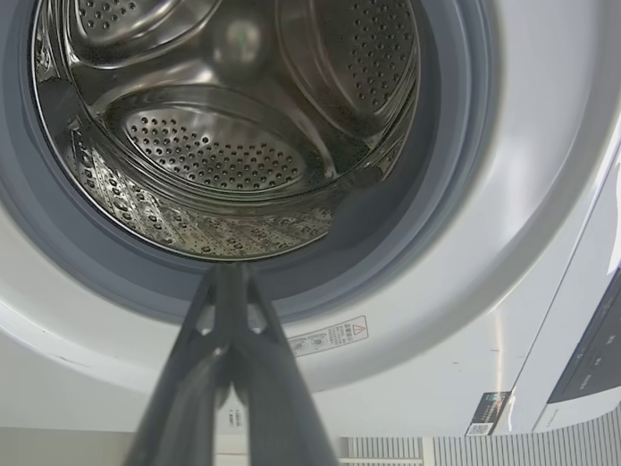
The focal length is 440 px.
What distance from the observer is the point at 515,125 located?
0.307 metres

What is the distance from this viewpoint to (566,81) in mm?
294

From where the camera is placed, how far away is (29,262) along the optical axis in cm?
33.1

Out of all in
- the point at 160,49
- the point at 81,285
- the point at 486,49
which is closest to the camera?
the point at 486,49

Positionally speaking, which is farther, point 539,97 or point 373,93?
point 373,93

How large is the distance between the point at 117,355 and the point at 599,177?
1.323 ft

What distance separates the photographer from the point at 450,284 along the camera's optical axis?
0.368 meters

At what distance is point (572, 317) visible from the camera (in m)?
0.381

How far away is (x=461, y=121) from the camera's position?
0.990 ft

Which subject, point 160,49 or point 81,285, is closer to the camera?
point 81,285

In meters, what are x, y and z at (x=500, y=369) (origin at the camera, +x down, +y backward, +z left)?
(0.118, -0.403, -0.161)

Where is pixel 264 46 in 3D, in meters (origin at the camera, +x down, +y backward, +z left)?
(-0.263, -0.625, 0.067)

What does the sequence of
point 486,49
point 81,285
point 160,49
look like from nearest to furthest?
1. point 486,49
2. point 81,285
3. point 160,49

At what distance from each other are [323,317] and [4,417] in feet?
1.159

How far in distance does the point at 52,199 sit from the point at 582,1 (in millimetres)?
376

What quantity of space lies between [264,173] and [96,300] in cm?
43.7

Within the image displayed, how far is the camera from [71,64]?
60.3 centimetres

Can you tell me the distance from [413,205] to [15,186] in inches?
11.48

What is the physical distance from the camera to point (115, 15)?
58.8 cm

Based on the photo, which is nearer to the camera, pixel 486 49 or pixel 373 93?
pixel 486 49

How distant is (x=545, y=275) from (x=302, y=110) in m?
0.436

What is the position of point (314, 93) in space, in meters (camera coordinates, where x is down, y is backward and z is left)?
(-0.204, -0.663, -0.002)

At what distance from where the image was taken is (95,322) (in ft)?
1.207
